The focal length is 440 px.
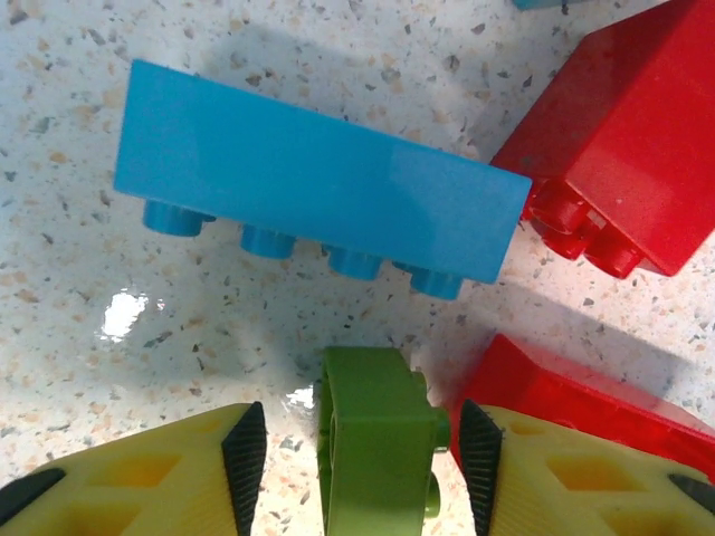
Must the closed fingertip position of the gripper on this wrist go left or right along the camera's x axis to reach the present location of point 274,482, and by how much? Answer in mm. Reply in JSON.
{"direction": "left", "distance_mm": 23}

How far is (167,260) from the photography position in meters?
0.097

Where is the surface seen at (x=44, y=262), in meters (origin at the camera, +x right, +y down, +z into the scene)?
(-0.068, -0.001, 0.093)

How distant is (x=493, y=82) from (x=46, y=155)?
97 mm

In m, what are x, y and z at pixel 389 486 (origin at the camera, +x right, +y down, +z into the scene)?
(0.006, 0.042, 0.083)

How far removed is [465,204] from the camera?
2.79 inches

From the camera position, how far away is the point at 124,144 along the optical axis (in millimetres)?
62

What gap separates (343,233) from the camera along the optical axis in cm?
7.0

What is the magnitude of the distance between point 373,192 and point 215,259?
0.155 ft

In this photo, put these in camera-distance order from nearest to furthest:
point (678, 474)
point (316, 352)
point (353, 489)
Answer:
point (678, 474) → point (353, 489) → point (316, 352)

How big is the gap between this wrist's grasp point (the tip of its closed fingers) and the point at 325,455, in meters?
0.018

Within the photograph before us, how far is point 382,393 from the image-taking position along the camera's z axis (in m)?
0.088

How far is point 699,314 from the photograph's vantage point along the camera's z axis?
0.121 m

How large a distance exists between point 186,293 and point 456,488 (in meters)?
0.092

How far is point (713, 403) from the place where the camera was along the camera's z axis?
0.129 meters

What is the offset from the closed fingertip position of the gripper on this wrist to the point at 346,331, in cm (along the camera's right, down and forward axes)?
(-0.4, -1.9, 1.4)

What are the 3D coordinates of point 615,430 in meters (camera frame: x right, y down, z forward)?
(0.058, 0.037, 0.097)

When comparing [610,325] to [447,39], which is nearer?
[447,39]

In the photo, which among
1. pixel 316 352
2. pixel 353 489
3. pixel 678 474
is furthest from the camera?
pixel 316 352

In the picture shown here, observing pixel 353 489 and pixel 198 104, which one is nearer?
pixel 198 104

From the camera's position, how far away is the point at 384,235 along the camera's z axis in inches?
2.77

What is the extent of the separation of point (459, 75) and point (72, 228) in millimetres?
91

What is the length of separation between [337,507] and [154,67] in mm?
81

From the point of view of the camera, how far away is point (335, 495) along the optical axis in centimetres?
8.2

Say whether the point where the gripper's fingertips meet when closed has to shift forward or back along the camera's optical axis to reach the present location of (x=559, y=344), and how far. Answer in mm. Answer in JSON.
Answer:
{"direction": "forward", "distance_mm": 24}

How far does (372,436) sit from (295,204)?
44 mm

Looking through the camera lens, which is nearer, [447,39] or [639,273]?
[447,39]
